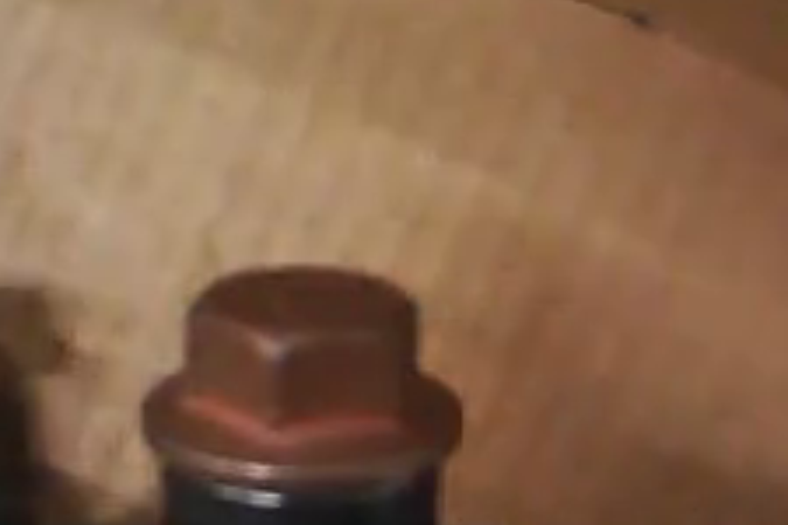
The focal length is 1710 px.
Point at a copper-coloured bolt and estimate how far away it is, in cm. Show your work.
Position in the image: (299, 393)
Edge pixels: (173, 378), (429, 378)
Size in the image = 429 − 173 = 256 px
Real size ≈ 1.7 cm
Depth = focal length × real size ÷ size in the image = 1710 × 1.7 ÷ 256 = 11.4 cm
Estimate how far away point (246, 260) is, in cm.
15.9
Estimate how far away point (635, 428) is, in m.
0.152
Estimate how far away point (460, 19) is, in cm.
15.7
